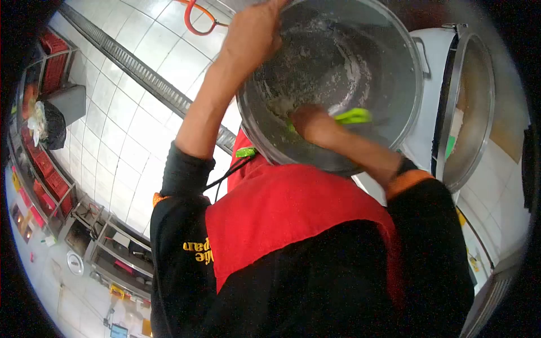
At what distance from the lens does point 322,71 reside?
1.440 feet

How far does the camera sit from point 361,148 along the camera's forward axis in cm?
23.5

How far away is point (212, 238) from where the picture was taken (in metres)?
0.163

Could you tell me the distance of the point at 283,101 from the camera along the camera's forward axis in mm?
473

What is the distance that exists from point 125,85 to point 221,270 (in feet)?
5.179

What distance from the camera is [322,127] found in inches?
10.77

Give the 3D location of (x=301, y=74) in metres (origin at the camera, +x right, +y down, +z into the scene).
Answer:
(0.088, -0.274, 0.443)

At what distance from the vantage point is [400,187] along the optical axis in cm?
21.2

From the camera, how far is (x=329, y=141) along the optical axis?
0.265 meters

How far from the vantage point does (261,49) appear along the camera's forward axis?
0.521 ft

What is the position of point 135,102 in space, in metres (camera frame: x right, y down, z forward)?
(-1.046, -0.516, 0.959)

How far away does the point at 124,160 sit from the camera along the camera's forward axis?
1.218m

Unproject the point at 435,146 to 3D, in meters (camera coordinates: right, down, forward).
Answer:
(0.340, -0.047, 0.231)
